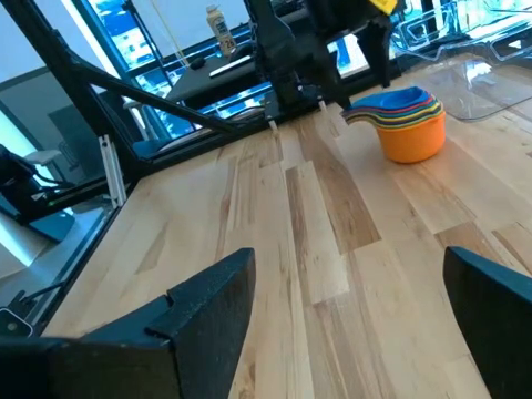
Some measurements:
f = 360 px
L/R offset to the orange cup located at [412, 143] from the tips (inches)?
=> Right by 3.9 inches.
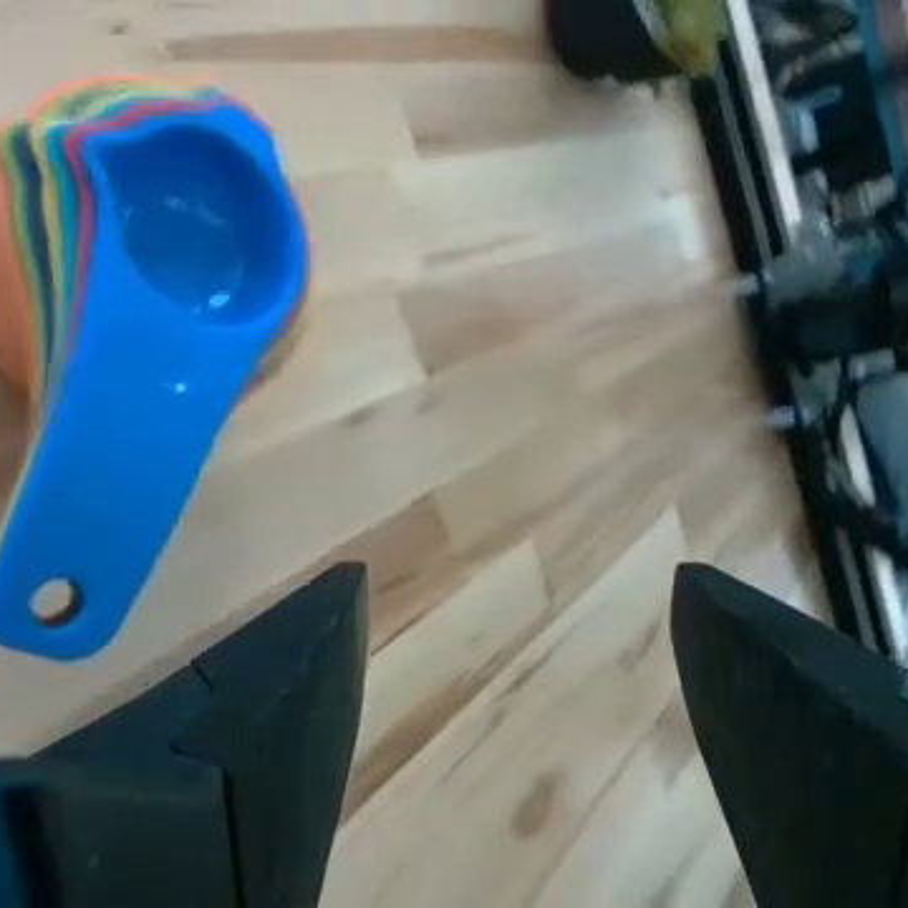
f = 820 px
L/R offset to the potted plant located at [611, 54] from the tips (inches)?
=> Right by 2.9 inches.
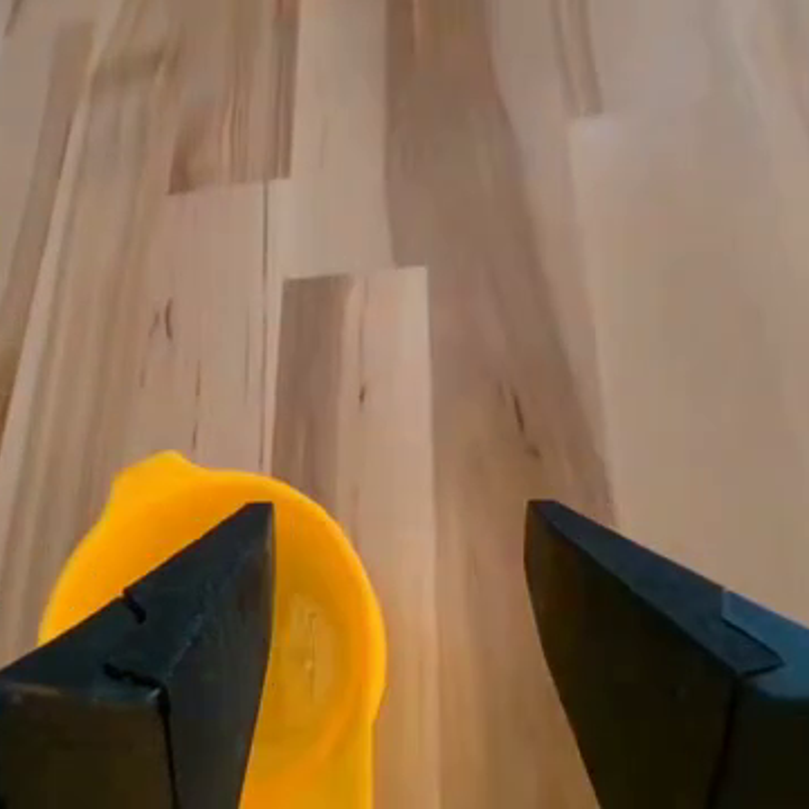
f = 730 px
L/R offset to the yellow cup located at [333, 587] from the tips (inches)?
=> Left by 0.5 inches.
